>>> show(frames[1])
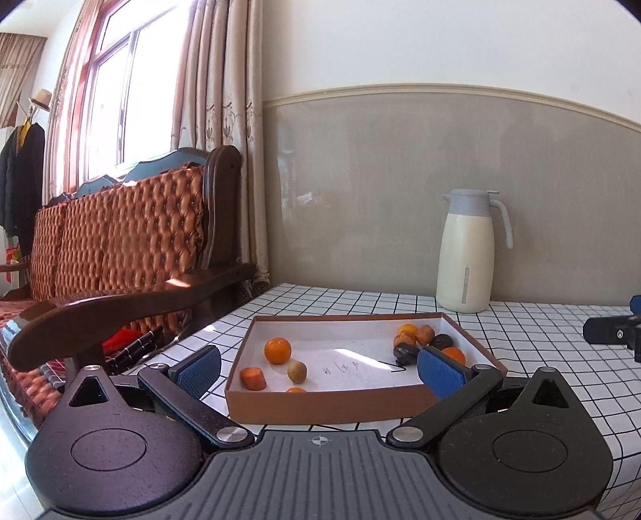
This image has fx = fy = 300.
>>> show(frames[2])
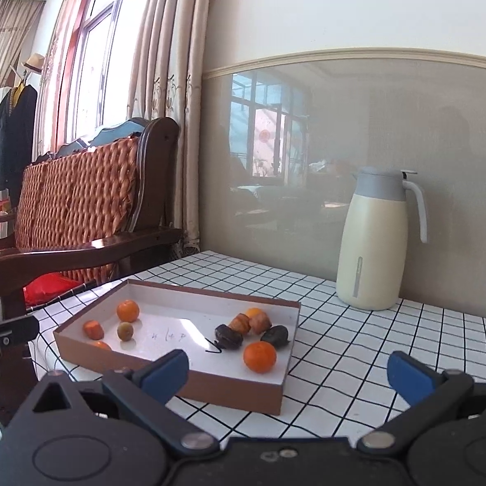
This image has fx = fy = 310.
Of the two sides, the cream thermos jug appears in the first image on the right.
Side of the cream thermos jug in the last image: right.
